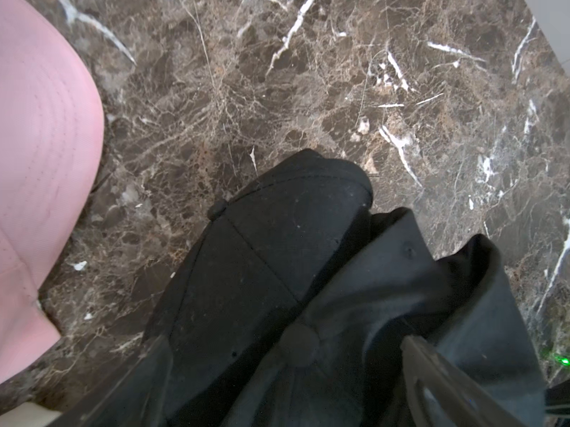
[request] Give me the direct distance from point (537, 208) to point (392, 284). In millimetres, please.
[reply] ~314 millimetres.
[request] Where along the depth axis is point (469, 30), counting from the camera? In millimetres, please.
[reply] ~274 millimetres.
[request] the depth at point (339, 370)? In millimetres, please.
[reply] ~98 millimetres.
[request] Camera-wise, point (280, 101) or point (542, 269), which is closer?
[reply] Point (280, 101).
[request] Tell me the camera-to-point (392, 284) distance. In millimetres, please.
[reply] ~113 millimetres.
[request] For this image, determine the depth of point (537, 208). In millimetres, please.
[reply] ~291 millimetres.
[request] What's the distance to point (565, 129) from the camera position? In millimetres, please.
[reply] ~316 millimetres.
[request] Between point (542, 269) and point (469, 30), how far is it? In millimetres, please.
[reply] ~279 millimetres.
